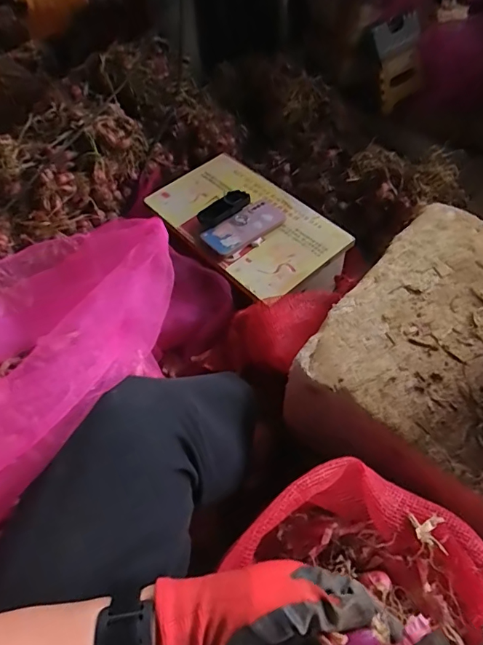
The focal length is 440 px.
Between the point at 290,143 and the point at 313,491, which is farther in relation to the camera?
the point at 290,143

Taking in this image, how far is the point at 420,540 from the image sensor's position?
0.44m

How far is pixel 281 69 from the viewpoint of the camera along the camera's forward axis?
131.5cm

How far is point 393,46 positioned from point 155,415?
150.4cm

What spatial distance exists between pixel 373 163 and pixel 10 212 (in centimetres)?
84.1

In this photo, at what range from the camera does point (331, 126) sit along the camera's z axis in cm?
124.0

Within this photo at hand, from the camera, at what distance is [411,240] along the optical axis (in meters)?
0.68

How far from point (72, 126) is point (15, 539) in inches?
35.28

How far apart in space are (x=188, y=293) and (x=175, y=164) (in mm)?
433

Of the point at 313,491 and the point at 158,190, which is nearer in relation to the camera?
the point at 313,491

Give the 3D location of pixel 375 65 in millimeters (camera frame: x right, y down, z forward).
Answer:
(433, -829, 1430)

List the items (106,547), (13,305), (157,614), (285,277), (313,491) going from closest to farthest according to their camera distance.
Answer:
(157,614) < (106,547) < (313,491) < (13,305) < (285,277)

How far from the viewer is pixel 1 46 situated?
5.120ft

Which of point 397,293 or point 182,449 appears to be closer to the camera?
point 182,449

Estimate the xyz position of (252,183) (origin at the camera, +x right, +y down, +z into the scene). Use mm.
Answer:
(23, -304, 973)

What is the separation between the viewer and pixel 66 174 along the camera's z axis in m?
0.94

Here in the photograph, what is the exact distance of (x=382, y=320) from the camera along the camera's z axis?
1.962 feet

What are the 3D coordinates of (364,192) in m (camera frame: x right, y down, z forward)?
(0.288, -0.305, 1.042)

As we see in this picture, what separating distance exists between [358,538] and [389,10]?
155.4 cm

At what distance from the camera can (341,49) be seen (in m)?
1.43

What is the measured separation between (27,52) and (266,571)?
1.85 meters

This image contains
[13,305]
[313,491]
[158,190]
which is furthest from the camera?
[158,190]

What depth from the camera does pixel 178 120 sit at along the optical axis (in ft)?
3.70
